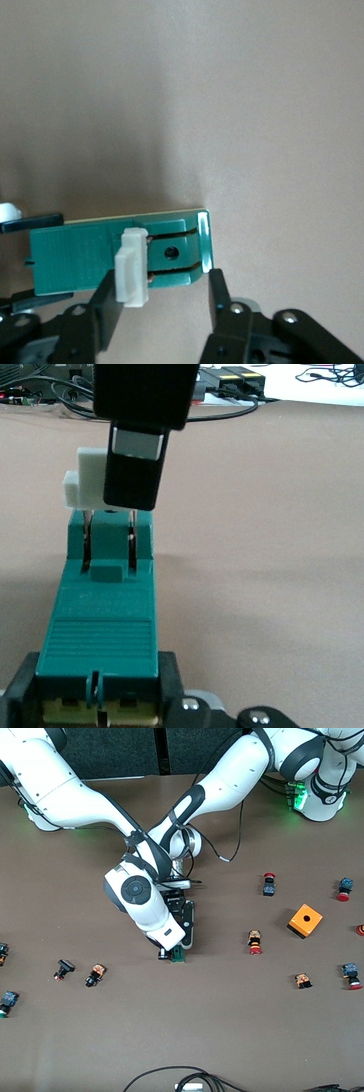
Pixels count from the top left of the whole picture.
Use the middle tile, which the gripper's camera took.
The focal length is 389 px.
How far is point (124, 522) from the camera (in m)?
0.185
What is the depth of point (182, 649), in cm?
18.1
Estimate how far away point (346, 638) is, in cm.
18.4
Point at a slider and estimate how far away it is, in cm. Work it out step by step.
Position in the image: (81, 483)
Edges: (89, 448), (91, 509)
Apparent span = √((91 - 89)² + (509 - 448)²) = 61 px
Real span ≈ 2.7 cm
Distance = focal length · real span / apparent span = 389 · 2.7 / 61 = 17.2 cm
